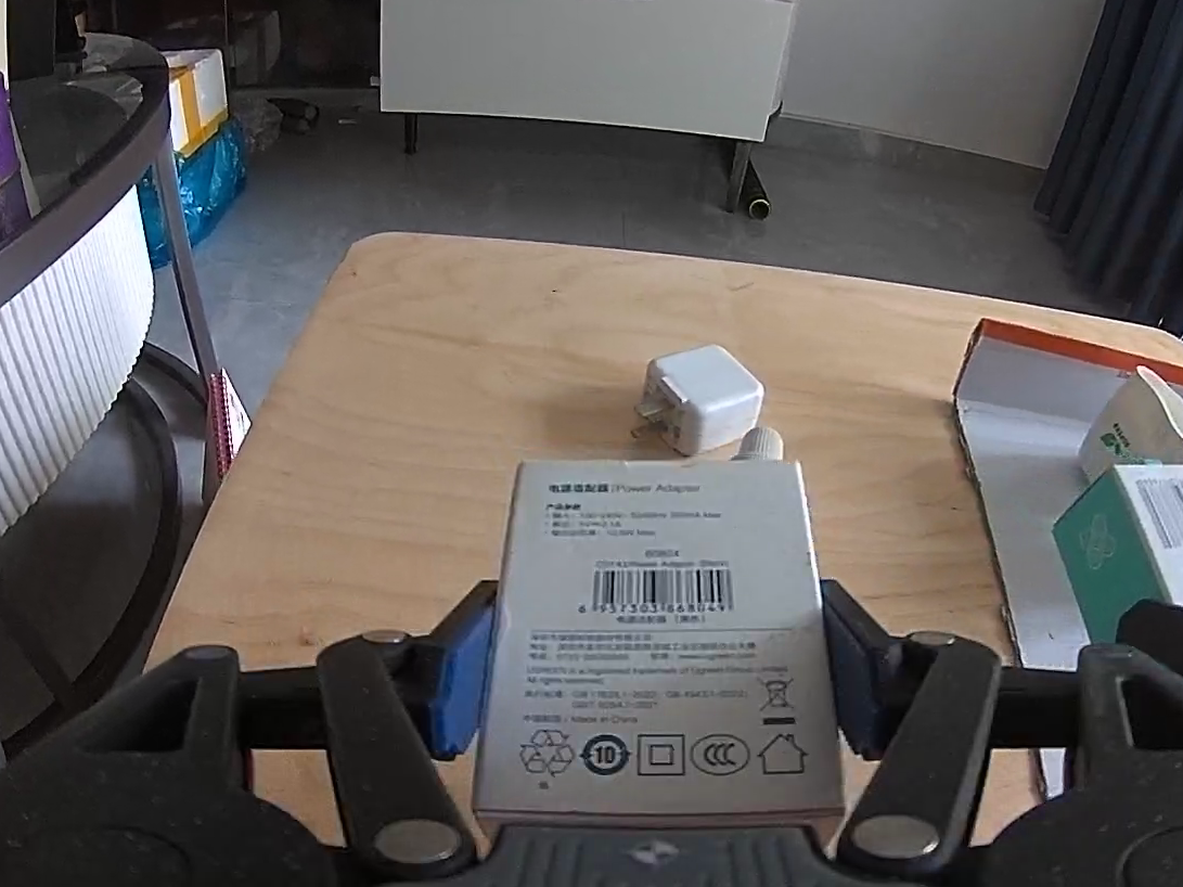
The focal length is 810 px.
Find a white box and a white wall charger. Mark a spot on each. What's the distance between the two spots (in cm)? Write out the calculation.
White box: at (660, 685), depth ~ 12.1 cm
White wall charger: at (703, 401), depth ~ 32.5 cm
Difference across the image ~ 5.0 cm
Depth difference = 32.5 - 12.1 = 20.4 cm
Straight-line distance = sqrt(difference across the image**2 + depth difference**2) = sqrt(5.0**2 + 20.4**2) = 21.0 cm
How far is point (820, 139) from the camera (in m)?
1.626
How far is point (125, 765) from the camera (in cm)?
6.1
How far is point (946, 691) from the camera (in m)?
0.086
